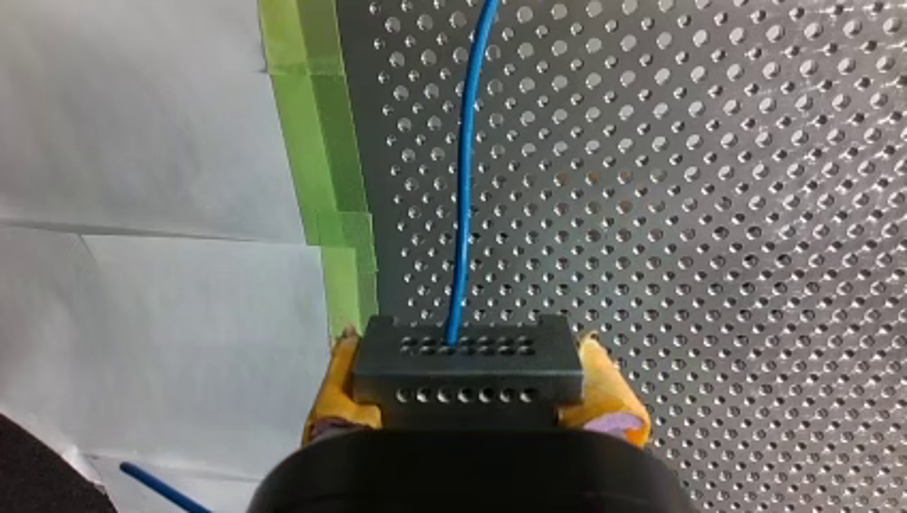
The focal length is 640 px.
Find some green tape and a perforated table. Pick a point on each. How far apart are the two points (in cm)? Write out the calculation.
Green tape: at (321, 161), depth ≈ 43.8 cm
Perforated table: at (726, 214), depth ≈ 41.2 cm
Offset in the image plane ≈ 26.6 cm
Depth offset = 43.8 - 41.2 = 2.6 cm
Total distance = √(offset in the image plane² + depth offset²) = √(26.6² + 2.6²) = 26.7 cm
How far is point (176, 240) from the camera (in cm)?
48.8
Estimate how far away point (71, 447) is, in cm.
63.5
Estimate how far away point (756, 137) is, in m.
0.389
